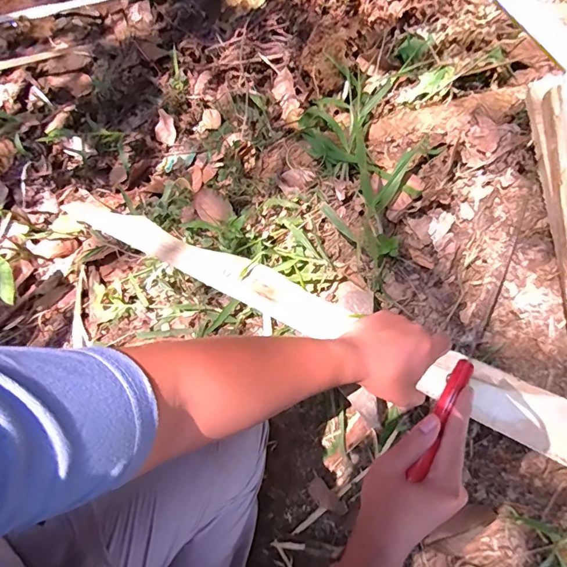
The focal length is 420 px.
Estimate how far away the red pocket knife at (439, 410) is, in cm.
41.2
